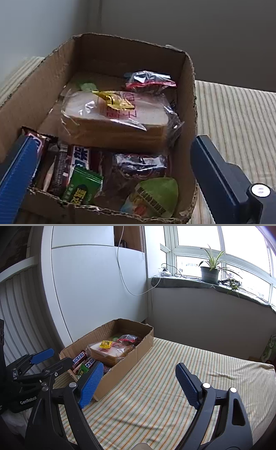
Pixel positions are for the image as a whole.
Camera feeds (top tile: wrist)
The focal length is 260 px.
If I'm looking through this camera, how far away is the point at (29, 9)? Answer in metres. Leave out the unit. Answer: 0.377
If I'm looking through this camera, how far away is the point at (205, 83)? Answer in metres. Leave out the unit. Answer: 0.411
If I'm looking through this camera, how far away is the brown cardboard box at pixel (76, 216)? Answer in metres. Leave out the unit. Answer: 0.159
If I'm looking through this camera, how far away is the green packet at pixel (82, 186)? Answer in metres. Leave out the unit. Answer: 0.195
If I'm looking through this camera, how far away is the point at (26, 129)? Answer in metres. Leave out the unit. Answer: 0.236
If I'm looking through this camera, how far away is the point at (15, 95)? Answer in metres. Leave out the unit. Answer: 0.229
